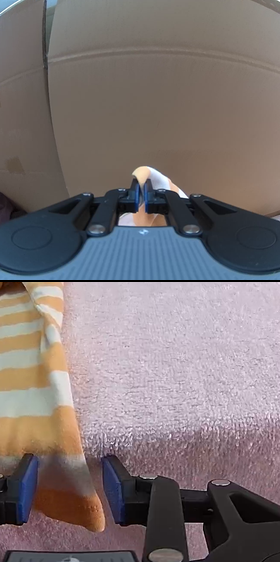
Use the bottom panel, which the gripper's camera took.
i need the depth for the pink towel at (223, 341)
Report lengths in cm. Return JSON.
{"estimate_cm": 21.4}
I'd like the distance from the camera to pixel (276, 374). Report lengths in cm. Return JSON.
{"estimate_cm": 18.4}
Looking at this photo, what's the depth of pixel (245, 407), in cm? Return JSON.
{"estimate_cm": 16.9}
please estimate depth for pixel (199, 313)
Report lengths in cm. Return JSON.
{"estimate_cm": 24.7}
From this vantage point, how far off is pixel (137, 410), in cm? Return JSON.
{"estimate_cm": 17.8}
